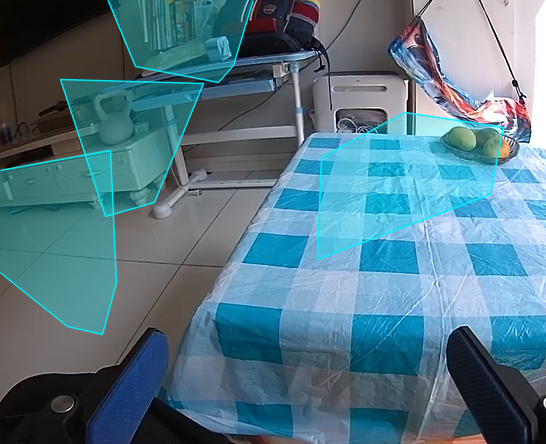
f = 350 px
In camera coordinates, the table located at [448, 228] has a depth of 13.5 inches.
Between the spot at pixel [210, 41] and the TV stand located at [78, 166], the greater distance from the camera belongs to the TV stand located at [78, 166].
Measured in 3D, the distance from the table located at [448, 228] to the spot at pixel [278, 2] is 37.9 inches.
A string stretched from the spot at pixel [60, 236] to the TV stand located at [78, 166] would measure 13.6 inches.
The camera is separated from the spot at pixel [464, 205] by 15.1 inches.
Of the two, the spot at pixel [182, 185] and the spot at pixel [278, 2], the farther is the spot at pixel [182, 185].
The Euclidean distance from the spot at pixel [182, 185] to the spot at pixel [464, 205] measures 55.3 inches.
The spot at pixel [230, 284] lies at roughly 12.0 inches from the camera.
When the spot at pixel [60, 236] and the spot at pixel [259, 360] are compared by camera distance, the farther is the spot at pixel [60, 236].
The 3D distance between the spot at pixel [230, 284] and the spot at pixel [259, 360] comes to 2.8 inches.
